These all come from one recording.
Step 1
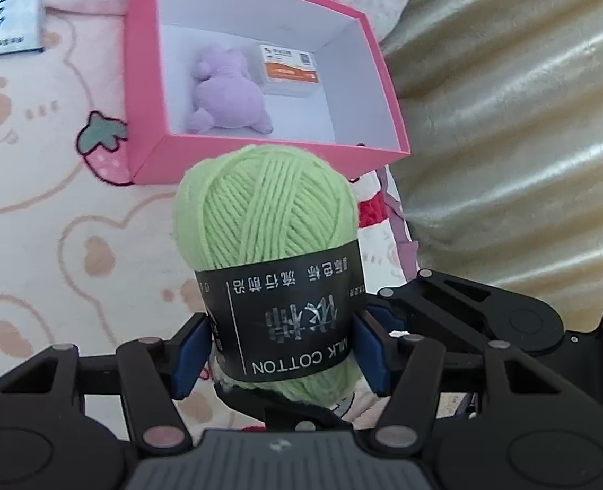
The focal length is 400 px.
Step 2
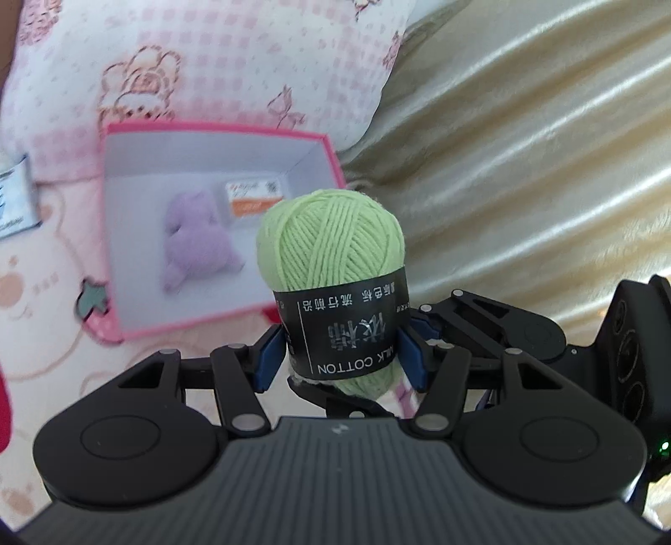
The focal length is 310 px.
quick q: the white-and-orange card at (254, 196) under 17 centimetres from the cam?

no

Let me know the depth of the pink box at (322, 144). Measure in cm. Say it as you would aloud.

forty centimetres

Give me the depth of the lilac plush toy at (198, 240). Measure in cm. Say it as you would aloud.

thirty-two centimetres

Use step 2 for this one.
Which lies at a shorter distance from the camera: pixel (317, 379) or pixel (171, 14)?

pixel (317, 379)

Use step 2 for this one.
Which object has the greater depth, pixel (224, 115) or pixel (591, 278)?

pixel (591, 278)

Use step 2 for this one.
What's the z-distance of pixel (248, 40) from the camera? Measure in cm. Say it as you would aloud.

thirty-one centimetres

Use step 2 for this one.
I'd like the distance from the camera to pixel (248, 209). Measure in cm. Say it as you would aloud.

thirty-eight centimetres

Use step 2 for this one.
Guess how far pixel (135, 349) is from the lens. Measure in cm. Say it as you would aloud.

twenty-seven centimetres

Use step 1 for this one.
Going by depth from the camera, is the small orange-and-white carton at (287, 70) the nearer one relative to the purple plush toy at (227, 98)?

no

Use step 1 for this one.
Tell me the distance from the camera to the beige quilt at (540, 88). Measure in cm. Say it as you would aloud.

fifty-nine centimetres

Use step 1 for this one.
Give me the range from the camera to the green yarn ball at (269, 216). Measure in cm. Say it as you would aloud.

thirteen centimetres

